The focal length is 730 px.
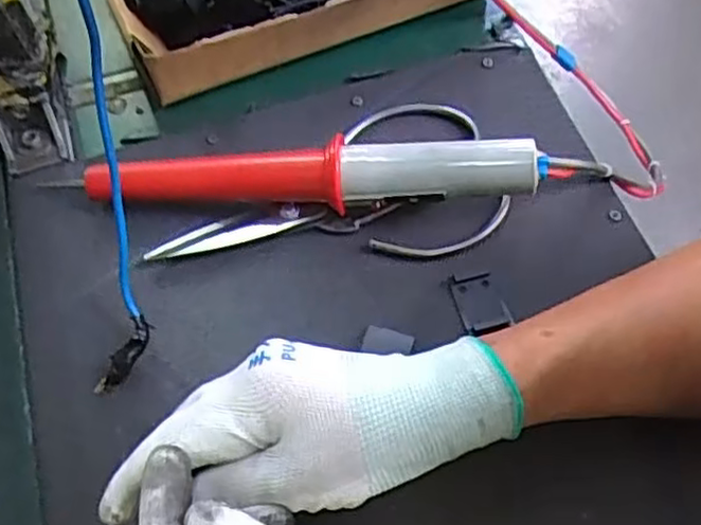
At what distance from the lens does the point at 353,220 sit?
0.420 meters

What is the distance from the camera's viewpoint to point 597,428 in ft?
1.147

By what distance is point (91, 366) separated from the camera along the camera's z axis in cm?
38.5

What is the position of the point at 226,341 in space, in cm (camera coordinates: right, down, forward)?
(-6.7, 4.2, 39.4)

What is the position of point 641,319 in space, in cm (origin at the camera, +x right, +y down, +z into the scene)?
(12.8, 2.5, 32.4)

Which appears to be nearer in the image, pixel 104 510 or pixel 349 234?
pixel 104 510

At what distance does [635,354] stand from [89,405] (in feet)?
0.875

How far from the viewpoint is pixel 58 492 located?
0.356 metres

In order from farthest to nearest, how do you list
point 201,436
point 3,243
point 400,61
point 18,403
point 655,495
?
point 400,61, point 3,243, point 18,403, point 655,495, point 201,436

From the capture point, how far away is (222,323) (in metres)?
0.399

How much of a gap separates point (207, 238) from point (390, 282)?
0.106m

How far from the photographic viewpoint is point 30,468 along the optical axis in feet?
1.190

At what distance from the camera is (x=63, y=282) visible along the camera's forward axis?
0.416 m

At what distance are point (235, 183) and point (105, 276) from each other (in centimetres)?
9.1

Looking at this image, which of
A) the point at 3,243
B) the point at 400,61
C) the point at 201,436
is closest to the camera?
the point at 201,436

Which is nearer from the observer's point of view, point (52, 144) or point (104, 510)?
point (104, 510)

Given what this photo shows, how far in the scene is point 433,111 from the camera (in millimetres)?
459

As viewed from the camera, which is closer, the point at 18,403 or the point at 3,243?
the point at 18,403

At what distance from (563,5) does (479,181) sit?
1470mm

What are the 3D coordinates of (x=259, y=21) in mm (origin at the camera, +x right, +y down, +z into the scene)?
(-56, -149, 455)

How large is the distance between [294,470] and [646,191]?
0.947 ft

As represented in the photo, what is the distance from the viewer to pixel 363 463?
293 millimetres

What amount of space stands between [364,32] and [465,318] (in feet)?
0.685
